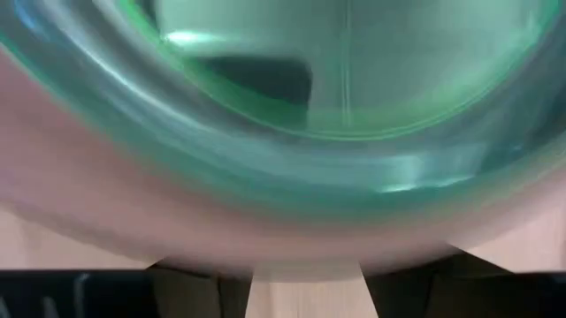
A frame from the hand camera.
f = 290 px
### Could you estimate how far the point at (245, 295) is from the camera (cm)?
8.4 centimetres.

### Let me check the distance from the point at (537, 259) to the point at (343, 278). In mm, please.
82 millimetres.

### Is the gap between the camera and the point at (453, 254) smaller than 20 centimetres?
Yes.

